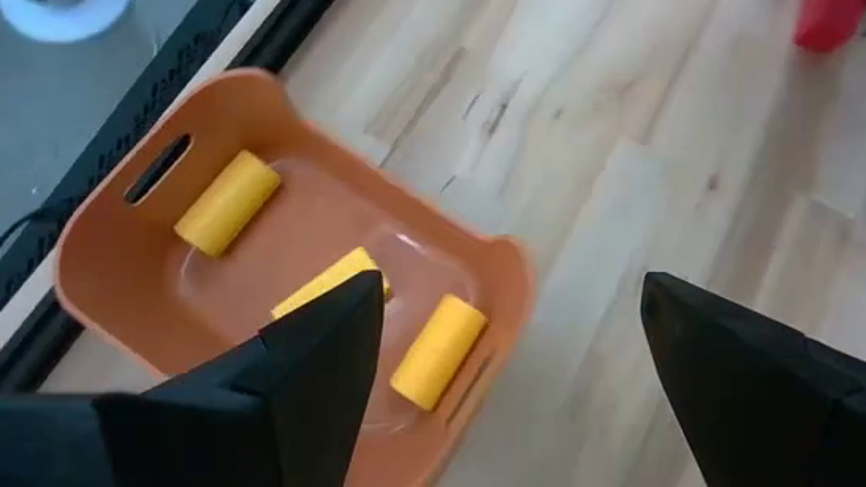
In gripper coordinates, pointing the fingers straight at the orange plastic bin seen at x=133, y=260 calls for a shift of 19 cm to the left and 6 cm down.
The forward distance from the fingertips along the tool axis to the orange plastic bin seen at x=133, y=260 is 15 cm.
